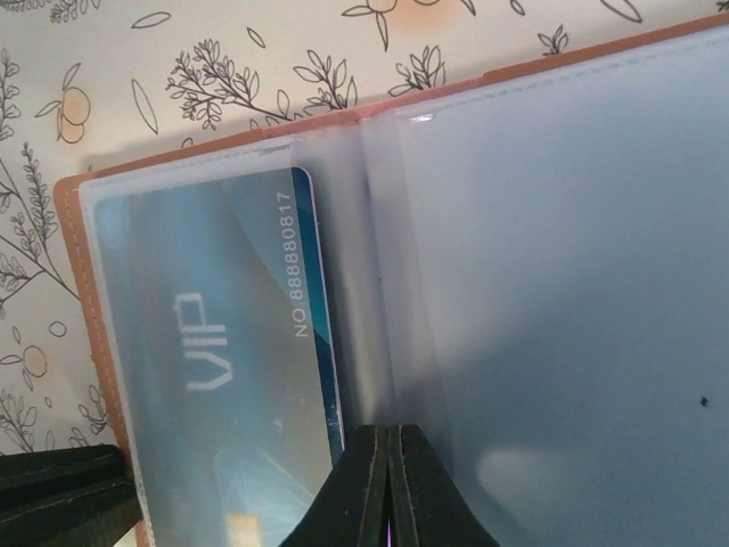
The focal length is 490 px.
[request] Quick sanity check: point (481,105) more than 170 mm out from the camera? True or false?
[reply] false
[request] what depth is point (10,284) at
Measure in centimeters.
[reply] Around 13.8 cm.
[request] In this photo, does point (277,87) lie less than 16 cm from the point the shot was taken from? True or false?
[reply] true
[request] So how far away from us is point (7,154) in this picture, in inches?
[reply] 5.2 in from the camera.
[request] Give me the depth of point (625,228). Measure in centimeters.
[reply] Roughly 7.2 cm.
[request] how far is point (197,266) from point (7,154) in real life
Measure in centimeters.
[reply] Just about 7.6 cm.
